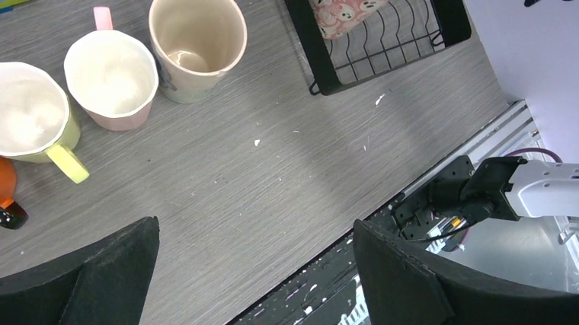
Suppose the picture is spun 180°: on which side of the yellow mug at x=12, y=113 does the pink cup at x=109, y=64 land, right or left?
Left
If you traced a finger across the picture starting from its left side, would it hit the yellow mug at x=12, y=113 after the pink cup at x=109, y=64?
No
